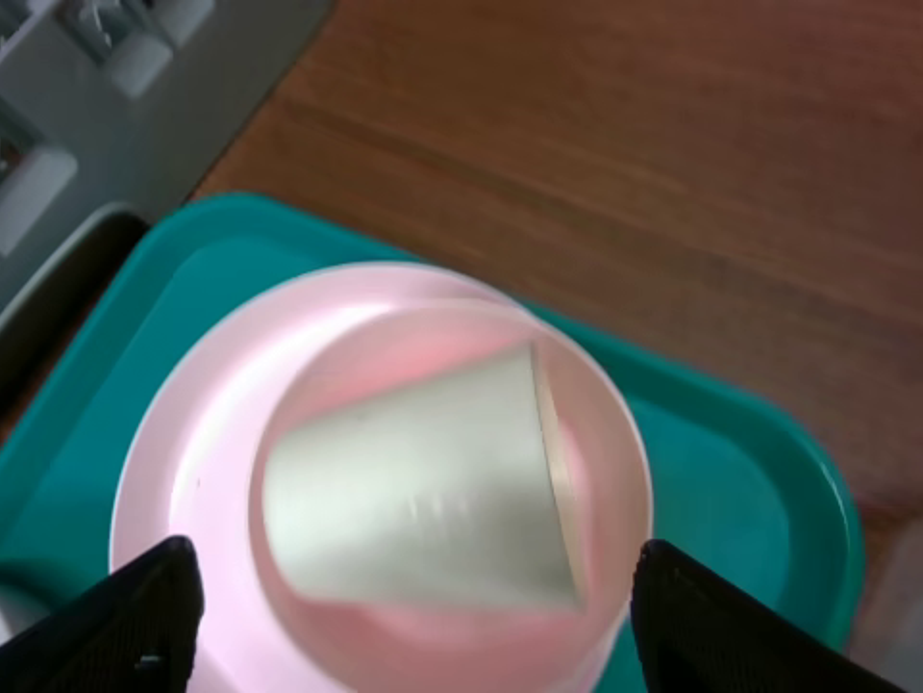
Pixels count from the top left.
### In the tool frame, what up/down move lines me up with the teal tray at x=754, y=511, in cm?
6.7 cm down.

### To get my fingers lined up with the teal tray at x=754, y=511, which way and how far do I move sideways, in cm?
11.4 cm to the right.

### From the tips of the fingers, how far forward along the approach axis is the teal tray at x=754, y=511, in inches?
Approximately 3.8 in.

